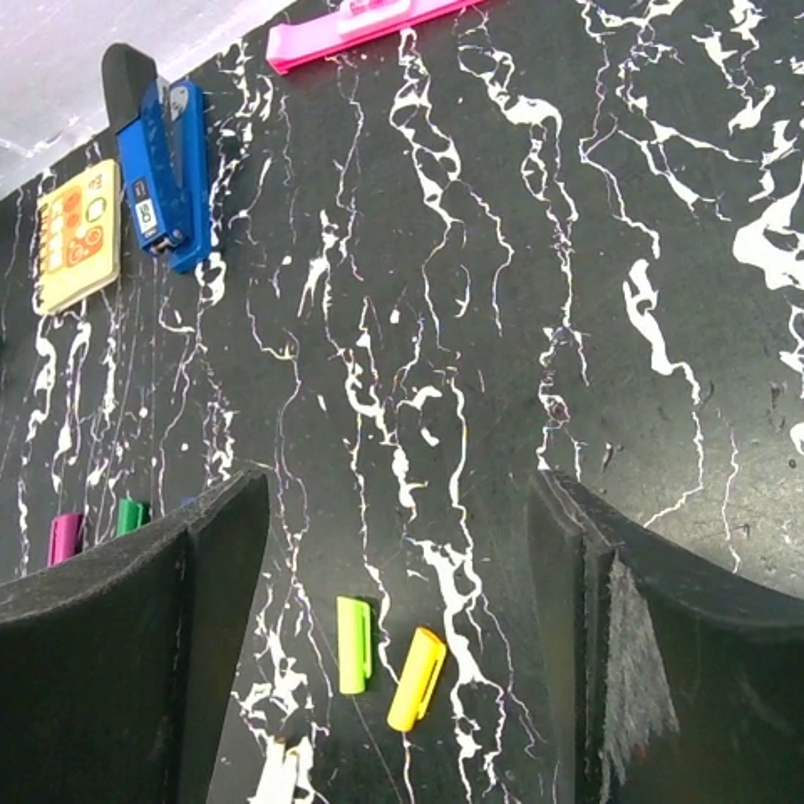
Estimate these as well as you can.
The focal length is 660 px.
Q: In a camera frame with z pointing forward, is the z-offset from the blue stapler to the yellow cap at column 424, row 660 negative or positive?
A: negative
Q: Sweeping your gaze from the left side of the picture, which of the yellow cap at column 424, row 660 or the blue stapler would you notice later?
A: the yellow cap
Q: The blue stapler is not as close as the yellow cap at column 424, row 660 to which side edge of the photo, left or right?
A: right
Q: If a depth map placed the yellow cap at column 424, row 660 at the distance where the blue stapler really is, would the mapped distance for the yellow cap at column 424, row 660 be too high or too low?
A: too high
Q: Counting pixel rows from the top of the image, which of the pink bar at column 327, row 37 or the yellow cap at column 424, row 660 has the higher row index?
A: the yellow cap
